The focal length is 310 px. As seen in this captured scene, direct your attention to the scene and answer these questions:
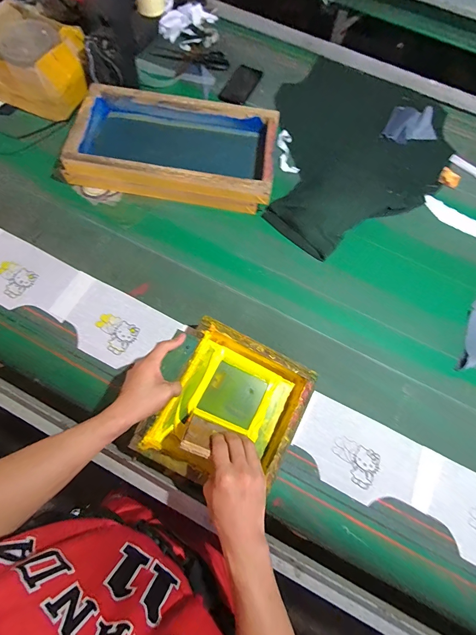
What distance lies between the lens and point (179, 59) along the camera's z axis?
0.929 m

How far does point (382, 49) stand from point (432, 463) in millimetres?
1774

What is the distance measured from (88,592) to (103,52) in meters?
1.010

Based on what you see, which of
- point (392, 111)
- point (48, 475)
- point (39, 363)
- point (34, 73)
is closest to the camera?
point (48, 475)

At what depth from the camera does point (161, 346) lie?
0.484m

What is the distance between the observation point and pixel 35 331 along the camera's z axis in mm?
594

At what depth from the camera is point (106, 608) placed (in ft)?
0.948

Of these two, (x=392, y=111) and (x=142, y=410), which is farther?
(x=392, y=111)

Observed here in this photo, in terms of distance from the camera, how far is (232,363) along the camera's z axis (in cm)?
57.9

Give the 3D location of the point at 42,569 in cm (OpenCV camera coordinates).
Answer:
(-17.0, 21.9, 26.9)

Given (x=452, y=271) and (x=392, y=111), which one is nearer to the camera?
(x=452, y=271)

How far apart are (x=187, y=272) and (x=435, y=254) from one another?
0.592 m

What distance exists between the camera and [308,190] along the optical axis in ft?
2.528

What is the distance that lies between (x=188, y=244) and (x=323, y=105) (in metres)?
0.620

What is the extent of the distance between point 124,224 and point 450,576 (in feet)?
2.950

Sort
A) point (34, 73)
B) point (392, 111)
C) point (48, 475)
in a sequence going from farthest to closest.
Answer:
point (392, 111)
point (34, 73)
point (48, 475)

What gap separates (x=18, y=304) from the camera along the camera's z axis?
617 millimetres

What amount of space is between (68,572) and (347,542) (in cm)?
43.3

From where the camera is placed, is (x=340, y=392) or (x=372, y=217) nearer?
(x=340, y=392)

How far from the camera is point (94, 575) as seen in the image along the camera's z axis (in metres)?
0.317

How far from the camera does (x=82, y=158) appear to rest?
0.662m

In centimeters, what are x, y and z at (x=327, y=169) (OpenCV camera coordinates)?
(23.1, -38.1, 79.8)

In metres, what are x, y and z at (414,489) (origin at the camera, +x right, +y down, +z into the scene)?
(0.302, 0.293, 0.527)
